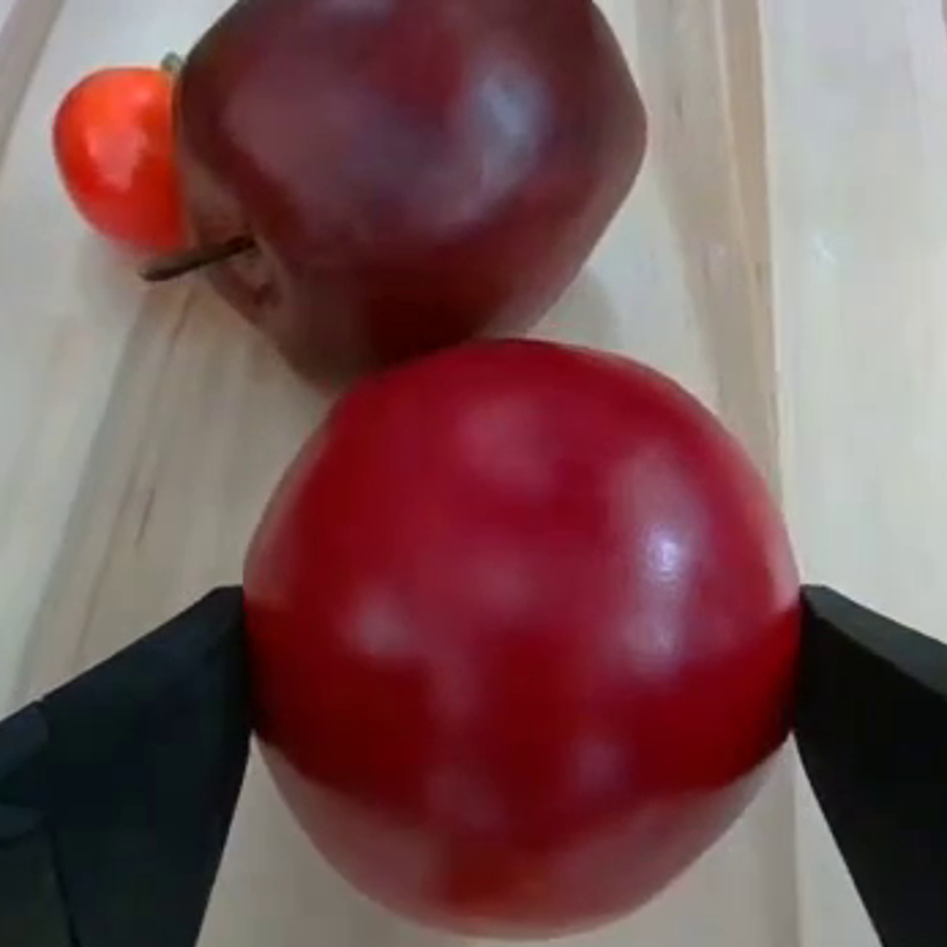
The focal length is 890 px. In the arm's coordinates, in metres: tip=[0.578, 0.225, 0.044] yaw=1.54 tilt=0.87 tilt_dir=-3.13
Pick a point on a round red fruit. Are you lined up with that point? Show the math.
Round red fruit: pixel (517, 629)
Spot straight below the gripper: (542, 636)
Offset right in the image ≈ -0.004 m
Offset up in the image ≈ -0.009 m
Image right, in the arm's axes = (cos(yaw), sin(yaw)) = (cos(1.54), sin(1.54)) = (0.031, 1.000)
Image up, in the arm's axes = (-sin(yaw), cos(yaw)) = (-1.000, 0.031)
Move = offset right * image right + offset up * image up = -0.004 * (0.031, 1.000) + (-0.009) * (-1.000, 0.031) = (0.009, -0.004) m
New position = tip + move = (0.578, 0.225) + (0.009, -0.004) = (0.587, 0.221) m
Length of the move = sqrt(0.009^2 + (-0.004)^2) = 0.010 m
Lined up (within 0.02 m)? 0.010 < 0.02, so yes
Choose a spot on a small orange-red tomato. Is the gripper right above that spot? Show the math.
Small orange-red tomato: pixel (113, 148)
Spot straight below the gripper: (542, 636)
Offset right in the image ≈ -0.073 m
Offset up in the image ≈ 0.091 m
Image right, in the arm's axes = (cos(yaw), sin(yaw)) = (cos(1.54), sin(1.54)) = (0.031, 1.000)
Image up, in the arm's axes = (-sin(yaw), cos(yaw)) = (-1.000, 0.031)
Move = offset right * image right + offset up * image up = -0.073 * (0.031, 1.000) + 0.091 * (-1.000, 0.031) = (-0.093, -0.070) m
New position = tip + move = (0.578, 0.225) + (-0.093, -0.070) = (0.485, 0.155) m
Length of the move = sqrt((-0.093)^2 + (-0.070)^2) = 0.116 m
Lined up (within 0.02 m)? 0.116 >= 0.02, so no
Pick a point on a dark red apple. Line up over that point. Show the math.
Dark red apple: pixel (410, 165)
Spot straight below the gripper: (542, 636)
Offset right in the image ≈ -0.017 m
Offset up in the image ≈ 0.060 m
Image right, in the arm's axes = (cos(yaw), sin(yaw)) = (cos(1.54), sin(1.54)) = (0.031, 1.000)
Image up, in the arm's axes = (-sin(yaw), cos(yaw)) = (-1.000, 0.031)
Move = offset right * image right + offset up * image up = -0.017 * (0.031, 1.000) + 0.060 * (-1.000, 0.031) = (-0.061, -0.015) m
New position = tip + move = (0.578, 0.225) + (-0.061, -0.015) = (0.517, 0.210) m
Length of the move = sqrt((-0.061)^2 + (-0.015)^2) = 0.063 m
Already lined up (within 0.02 m)? 0.063 >= 0.02, so no
